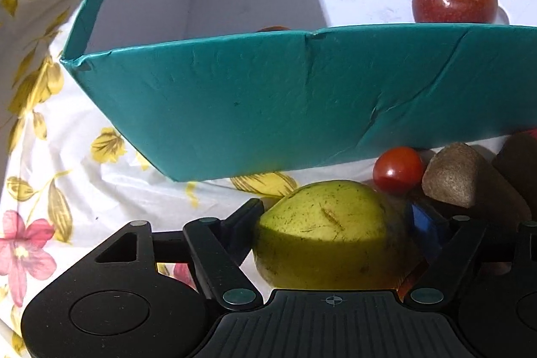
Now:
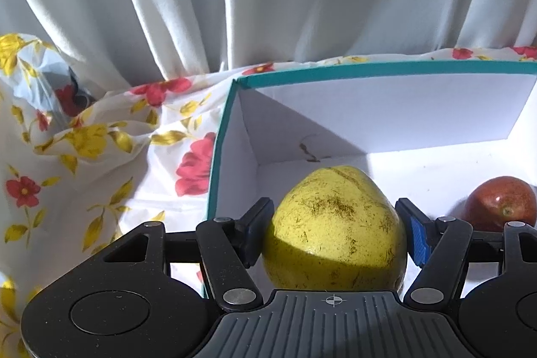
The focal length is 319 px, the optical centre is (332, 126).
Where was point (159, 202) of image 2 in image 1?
hidden
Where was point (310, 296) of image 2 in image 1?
on the gripper
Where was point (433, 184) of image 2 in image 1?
out of view
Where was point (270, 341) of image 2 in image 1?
on the gripper
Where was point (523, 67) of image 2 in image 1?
out of view
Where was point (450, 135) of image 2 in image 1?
out of view
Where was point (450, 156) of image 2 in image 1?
out of view
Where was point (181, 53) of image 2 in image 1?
out of view
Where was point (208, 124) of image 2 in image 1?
out of view
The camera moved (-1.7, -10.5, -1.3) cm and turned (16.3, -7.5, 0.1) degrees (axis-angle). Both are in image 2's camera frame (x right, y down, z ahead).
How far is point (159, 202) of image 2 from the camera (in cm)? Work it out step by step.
Same point in image 1: hidden, so can't triangulate
Estimated depth ≈ 27.5 cm
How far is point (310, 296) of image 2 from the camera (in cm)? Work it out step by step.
Same point in image 1: it moves with the camera, so can't triangulate
Estimated depth ≈ 6.2 cm
